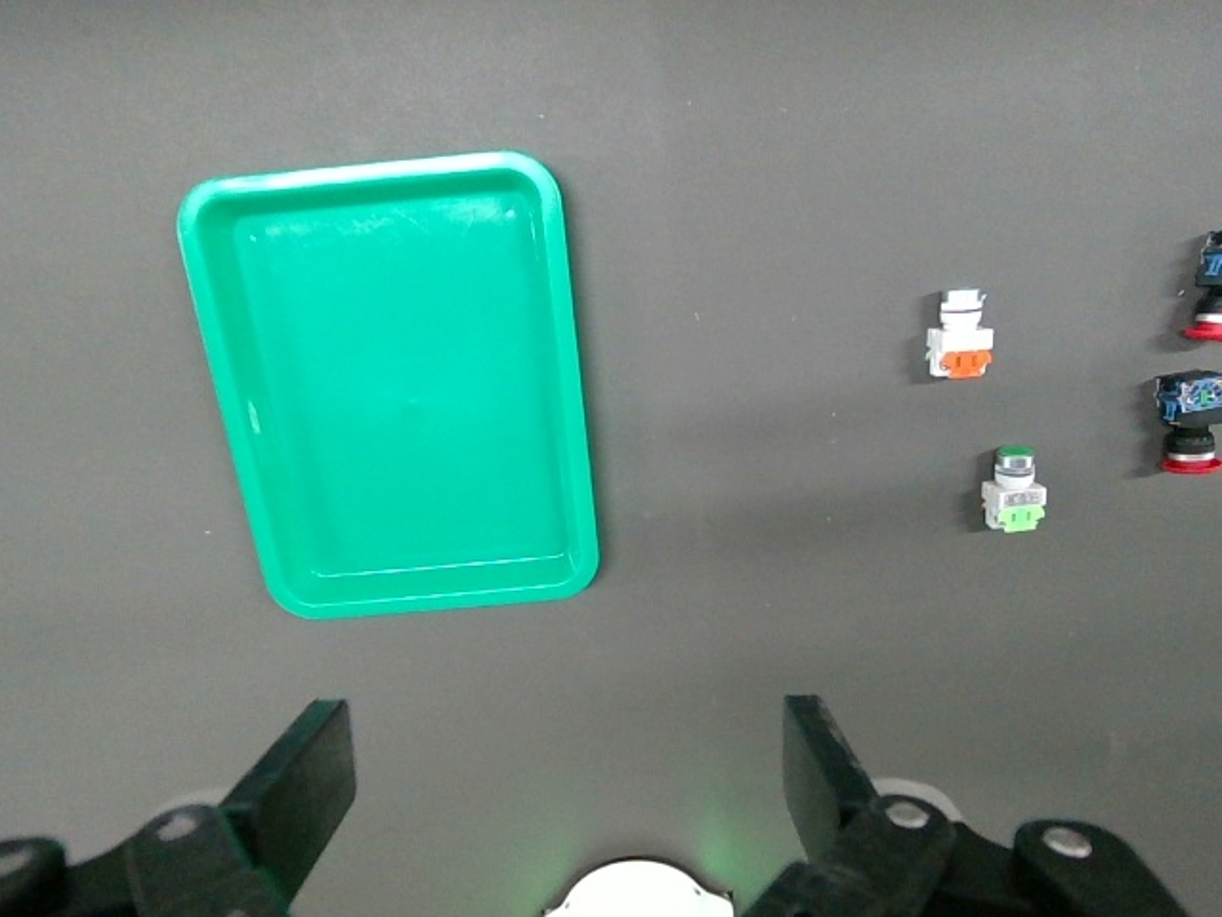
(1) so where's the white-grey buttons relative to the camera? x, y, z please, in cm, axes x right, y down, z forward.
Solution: [24.9, -9.4, 53.3]
